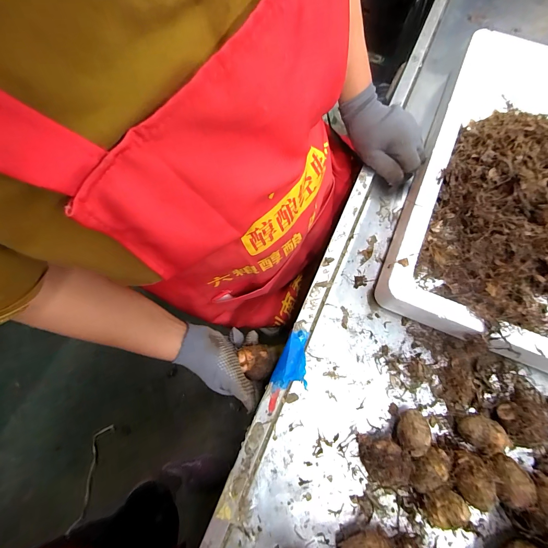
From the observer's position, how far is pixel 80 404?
110.0 centimetres

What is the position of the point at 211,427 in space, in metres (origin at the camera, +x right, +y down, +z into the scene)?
(-0.223, 0.544, 1.042)

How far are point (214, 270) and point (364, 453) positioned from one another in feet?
0.865

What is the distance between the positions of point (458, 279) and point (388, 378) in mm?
151

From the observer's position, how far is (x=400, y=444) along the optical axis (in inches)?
12.78

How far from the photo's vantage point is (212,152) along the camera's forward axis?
0.172 meters

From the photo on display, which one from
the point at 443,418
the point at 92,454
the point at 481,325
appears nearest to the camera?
the point at 481,325

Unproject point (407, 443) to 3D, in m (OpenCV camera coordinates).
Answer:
(0.146, 0.186, 0.322)

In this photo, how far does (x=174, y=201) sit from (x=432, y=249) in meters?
0.330

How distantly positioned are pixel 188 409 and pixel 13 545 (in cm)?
62.2

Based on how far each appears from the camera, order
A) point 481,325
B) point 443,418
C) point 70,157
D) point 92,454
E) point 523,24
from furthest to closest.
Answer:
point 92,454
point 523,24
point 443,418
point 481,325
point 70,157

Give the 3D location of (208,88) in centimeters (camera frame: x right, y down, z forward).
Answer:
(-3.2, -9.1, 14.5)

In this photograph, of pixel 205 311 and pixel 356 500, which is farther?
pixel 205 311

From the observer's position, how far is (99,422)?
3.525ft

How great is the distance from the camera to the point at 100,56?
0.123m

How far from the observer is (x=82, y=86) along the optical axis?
0.403 feet

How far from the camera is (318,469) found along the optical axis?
34.6 cm

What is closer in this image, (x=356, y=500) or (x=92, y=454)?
(x=356, y=500)

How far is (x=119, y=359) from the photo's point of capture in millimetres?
1123

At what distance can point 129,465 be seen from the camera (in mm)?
1018

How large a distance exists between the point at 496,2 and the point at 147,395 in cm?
140.4

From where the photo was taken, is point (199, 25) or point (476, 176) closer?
point (199, 25)

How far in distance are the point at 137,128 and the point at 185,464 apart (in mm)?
1143
